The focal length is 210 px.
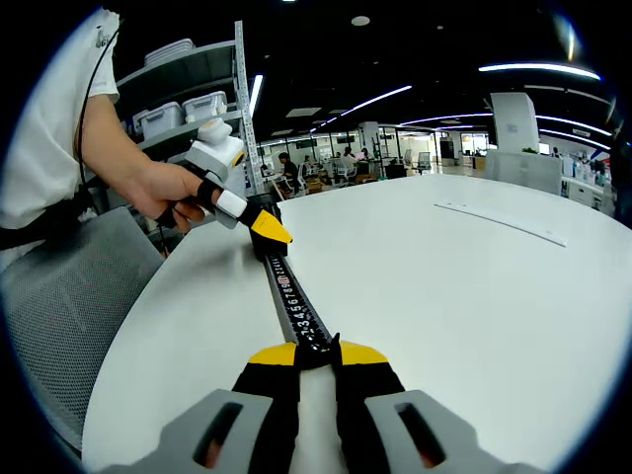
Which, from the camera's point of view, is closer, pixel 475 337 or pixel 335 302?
pixel 475 337

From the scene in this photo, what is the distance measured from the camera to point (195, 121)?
0.825m

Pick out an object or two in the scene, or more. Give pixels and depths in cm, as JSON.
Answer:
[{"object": "blade", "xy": [291, 297], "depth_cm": 16.7}]

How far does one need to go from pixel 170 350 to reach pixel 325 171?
5.705 m

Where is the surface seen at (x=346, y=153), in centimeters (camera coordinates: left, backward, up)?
(-71.5, -528.5, 246.7)

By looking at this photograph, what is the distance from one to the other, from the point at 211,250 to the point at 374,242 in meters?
0.291

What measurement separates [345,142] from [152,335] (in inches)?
241.88

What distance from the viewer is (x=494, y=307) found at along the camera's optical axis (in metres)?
0.116

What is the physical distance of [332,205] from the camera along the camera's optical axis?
51.5 centimetres

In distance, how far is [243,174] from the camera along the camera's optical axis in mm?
1218

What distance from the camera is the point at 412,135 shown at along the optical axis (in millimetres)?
5230

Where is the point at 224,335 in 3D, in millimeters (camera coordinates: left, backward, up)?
(79, -148, -75)

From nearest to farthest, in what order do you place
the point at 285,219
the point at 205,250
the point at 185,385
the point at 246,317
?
the point at 185,385 → the point at 246,317 → the point at 205,250 → the point at 285,219

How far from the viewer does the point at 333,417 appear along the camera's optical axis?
79 millimetres

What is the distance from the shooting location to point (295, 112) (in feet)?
15.194

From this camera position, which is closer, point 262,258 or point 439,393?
point 439,393

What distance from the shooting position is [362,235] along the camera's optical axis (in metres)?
0.300

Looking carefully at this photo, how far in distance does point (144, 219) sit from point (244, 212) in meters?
1.316
